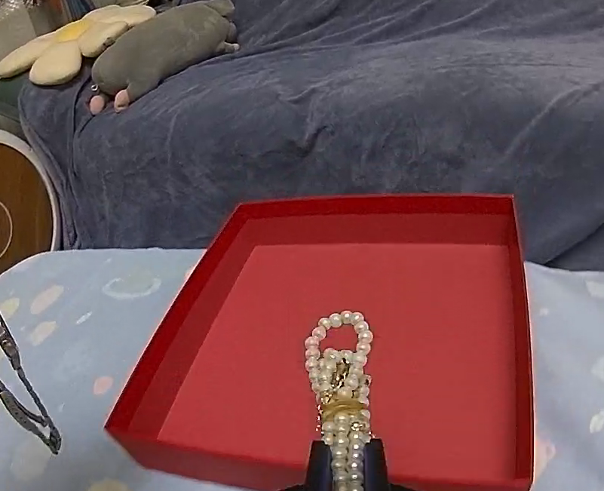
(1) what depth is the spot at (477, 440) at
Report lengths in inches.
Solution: 9 inches
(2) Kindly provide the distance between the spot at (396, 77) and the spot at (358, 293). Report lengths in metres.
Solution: 0.57 metres
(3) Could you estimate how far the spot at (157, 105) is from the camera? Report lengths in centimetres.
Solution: 103 centimetres
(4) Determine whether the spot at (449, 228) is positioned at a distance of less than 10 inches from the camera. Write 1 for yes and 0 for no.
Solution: 0
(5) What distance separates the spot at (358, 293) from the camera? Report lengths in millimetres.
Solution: 362 millimetres
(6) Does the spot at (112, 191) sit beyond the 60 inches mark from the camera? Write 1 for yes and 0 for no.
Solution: 0
